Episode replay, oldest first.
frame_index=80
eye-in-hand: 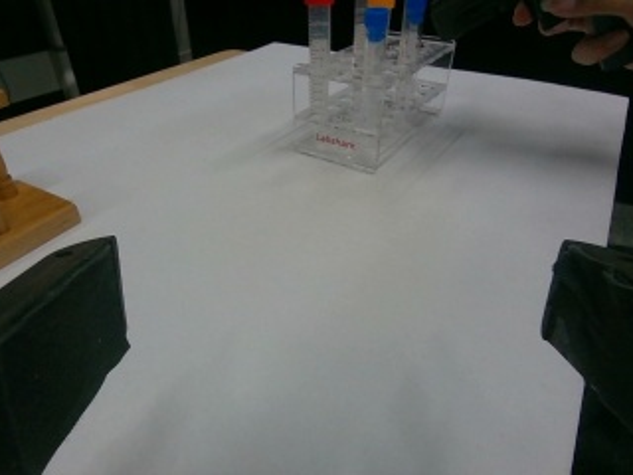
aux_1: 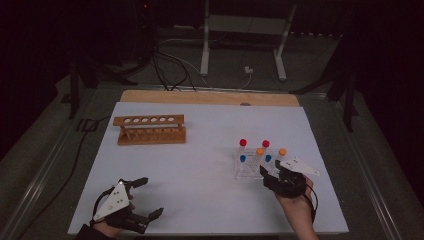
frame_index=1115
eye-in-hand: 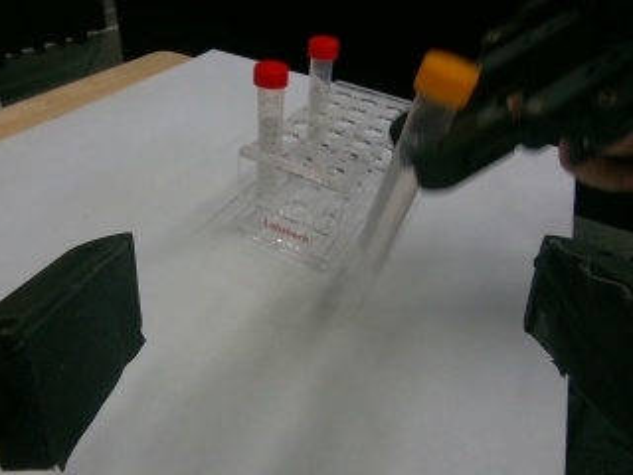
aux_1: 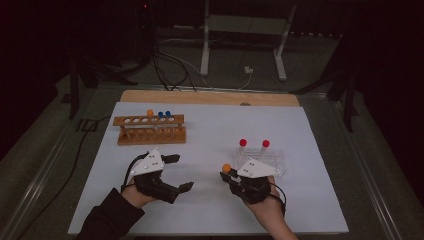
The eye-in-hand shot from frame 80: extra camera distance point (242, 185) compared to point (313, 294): 10 cm
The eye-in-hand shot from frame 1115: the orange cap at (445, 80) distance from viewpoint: 15 cm
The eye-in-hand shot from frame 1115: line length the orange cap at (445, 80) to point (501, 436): 19 cm
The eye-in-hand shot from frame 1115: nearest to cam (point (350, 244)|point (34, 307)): Point (34, 307)
